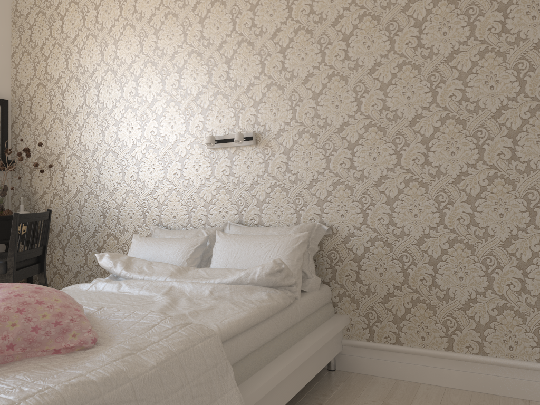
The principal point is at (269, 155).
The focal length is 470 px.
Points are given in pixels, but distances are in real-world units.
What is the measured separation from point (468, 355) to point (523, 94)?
1.19 m

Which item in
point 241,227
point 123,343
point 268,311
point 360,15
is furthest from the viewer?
point 241,227

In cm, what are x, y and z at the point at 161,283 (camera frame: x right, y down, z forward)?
(-50, 58, 213)

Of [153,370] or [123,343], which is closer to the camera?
[153,370]

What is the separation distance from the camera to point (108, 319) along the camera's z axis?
155 centimetres

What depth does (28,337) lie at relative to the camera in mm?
1263

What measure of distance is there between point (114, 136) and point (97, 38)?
74 centimetres

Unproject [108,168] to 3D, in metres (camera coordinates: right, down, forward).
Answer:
(-1.12, 0.09, 3.24)

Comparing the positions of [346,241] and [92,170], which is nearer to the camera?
[346,241]

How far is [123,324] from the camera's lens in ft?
4.86

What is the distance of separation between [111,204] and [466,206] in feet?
7.45

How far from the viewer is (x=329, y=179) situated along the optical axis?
247 centimetres

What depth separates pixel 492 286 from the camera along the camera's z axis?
2.08 m

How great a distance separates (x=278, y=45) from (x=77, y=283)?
7.26ft

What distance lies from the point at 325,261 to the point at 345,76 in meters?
0.98

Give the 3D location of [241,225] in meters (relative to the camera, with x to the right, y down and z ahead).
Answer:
(-0.16, 0.40, 2.64)

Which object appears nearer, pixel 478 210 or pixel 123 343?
pixel 123 343

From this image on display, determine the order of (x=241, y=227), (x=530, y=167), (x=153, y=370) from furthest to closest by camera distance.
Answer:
(x=241, y=227) → (x=530, y=167) → (x=153, y=370)

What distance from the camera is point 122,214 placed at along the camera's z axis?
10.4 ft

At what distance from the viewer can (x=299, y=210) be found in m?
2.54

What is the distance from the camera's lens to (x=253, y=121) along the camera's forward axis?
270cm

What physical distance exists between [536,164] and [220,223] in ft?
5.51

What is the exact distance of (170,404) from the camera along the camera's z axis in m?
1.19
